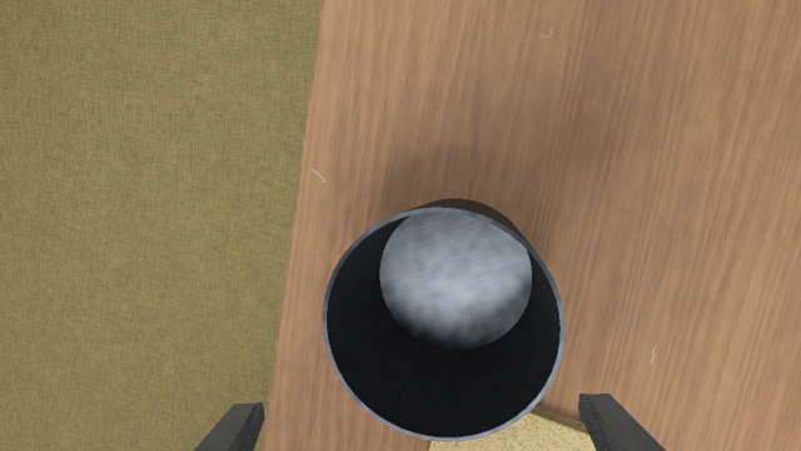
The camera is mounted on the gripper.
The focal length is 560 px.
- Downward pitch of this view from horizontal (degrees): 77 deg
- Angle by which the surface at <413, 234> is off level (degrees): 0 deg
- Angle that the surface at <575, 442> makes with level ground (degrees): 0 deg
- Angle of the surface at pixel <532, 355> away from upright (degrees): 4 deg
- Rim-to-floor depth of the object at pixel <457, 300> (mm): 80 millimeters
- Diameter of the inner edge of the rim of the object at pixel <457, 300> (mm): 88 millimeters
